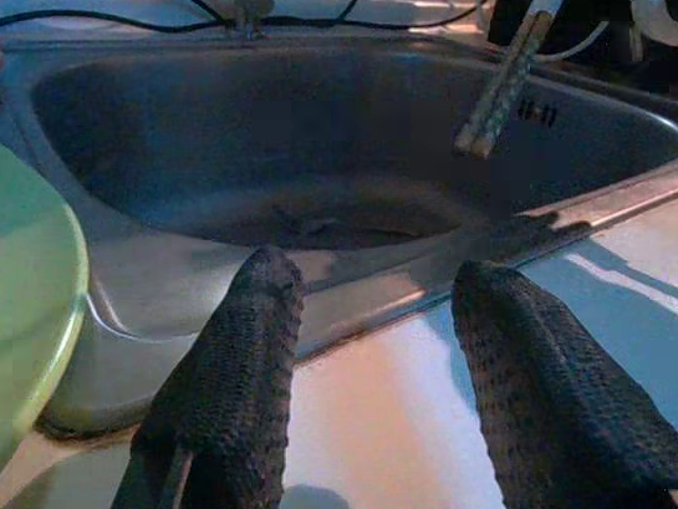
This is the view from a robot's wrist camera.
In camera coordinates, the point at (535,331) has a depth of 7.3 centimetres.
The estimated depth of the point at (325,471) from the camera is 11.7 centimetres.
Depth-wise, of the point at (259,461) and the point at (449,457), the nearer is the point at (259,461).
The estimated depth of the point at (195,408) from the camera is 6.2 centimetres.
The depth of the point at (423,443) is 12.6 centimetres.
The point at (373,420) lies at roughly 13.0 centimetres from the camera.
